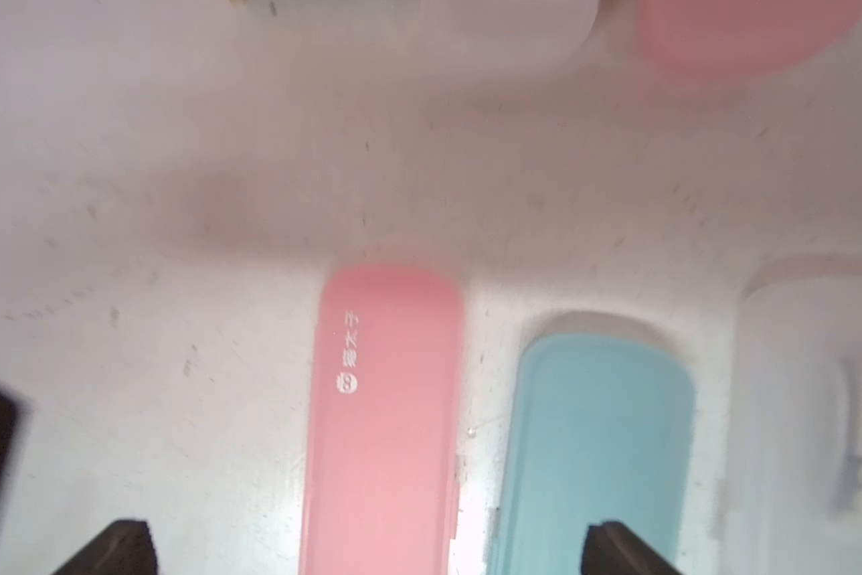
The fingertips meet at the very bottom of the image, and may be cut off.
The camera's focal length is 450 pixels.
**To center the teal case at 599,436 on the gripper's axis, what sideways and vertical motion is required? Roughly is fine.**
Right by 11 cm and down by 6 cm

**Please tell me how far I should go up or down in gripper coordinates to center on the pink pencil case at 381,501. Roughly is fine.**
Down by 10 cm

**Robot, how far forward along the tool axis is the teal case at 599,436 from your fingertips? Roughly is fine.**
Approx. 10 cm

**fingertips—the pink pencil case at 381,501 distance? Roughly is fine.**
Approx. 14 cm

